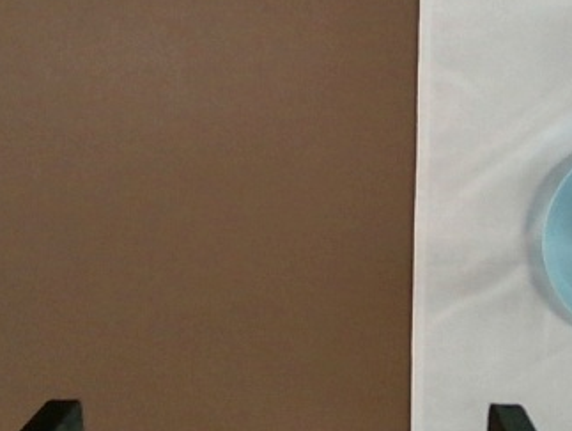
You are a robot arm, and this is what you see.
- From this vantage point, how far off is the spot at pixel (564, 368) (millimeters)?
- Estimated at 616 mm.
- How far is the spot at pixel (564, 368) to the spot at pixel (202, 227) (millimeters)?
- About 353 mm.
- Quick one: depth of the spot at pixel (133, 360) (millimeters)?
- The depth is 665 mm.
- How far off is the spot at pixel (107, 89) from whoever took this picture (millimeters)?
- Its depth is about 625 mm.
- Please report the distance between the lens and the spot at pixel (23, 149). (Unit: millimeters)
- That's 643 mm.
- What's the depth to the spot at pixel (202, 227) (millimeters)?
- Roughly 635 mm from the viewpoint.
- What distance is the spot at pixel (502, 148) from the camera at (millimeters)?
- Roughly 590 mm.
